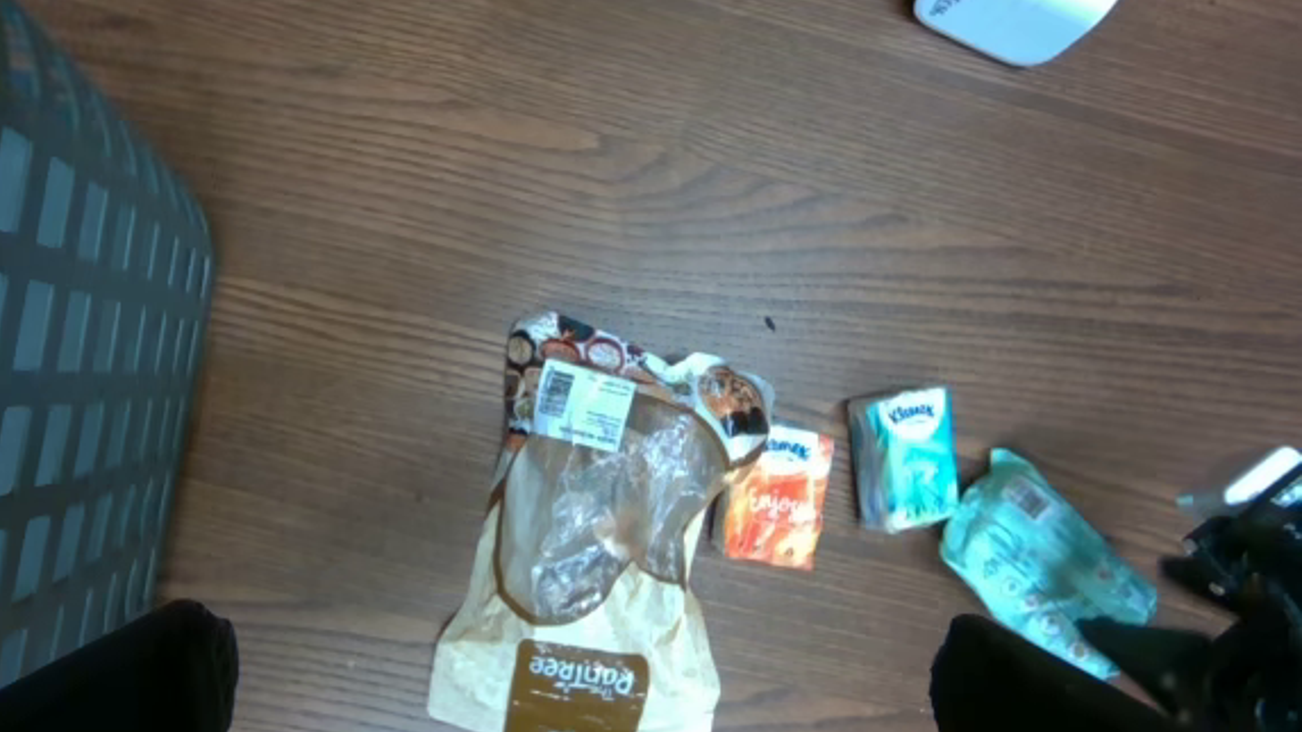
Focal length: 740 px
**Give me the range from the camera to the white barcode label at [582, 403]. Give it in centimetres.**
37.8 cm.

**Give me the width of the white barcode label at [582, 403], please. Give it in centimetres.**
4.8 cm.

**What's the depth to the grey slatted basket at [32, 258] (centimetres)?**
20.8 cm.

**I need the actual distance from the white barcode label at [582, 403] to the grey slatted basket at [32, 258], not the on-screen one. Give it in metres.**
0.236 m.

